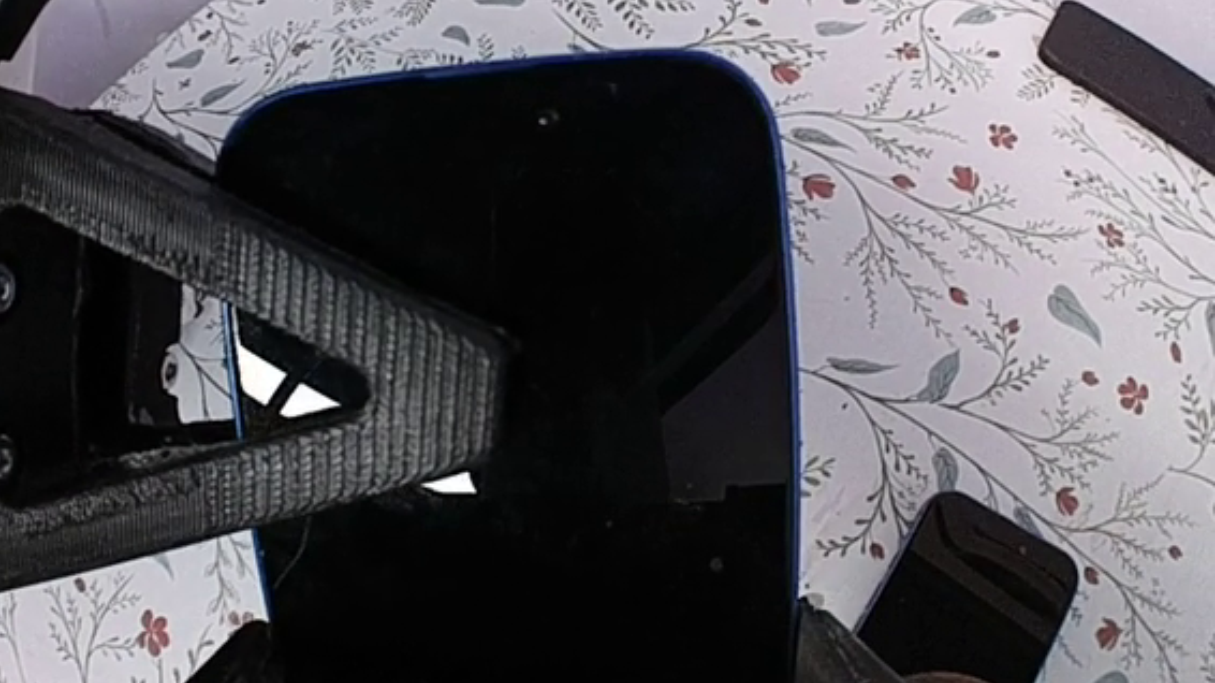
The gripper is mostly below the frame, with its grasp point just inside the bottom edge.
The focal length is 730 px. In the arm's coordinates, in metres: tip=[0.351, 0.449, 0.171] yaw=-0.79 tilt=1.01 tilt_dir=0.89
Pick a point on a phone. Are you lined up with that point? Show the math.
Phone: pixel (973, 598)
Where the gripper would land if lowered vertically: (540, 661)
Error right in the picture ≈ 0.125 m
Error up in the picture ≈ 0.010 m
Picture right, in the arm's axes = (cos(yaw), sin(yaw)) = (cos(-0.79), sin(-0.79)) = (0.704, -0.710)
Picture up, in the arm's axes = (-sin(yaw), cos(yaw)) = (0.710, 0.704)
Move = error right × picture right + error up × picture up = 0.125 × (0.704, -0.710) + 0.010 × (0.710, 0.704) = (0.095, -0.082) m
Target = tip + move = (0.351, 0.449) + (0.095, -0.082) = (0.446, 0.367) m
Distance to move = √(0.095² + (-0.082)²) = 0.125 m
Lined up (within 0.02 m)? 0.125 ≥ 0.02, so no
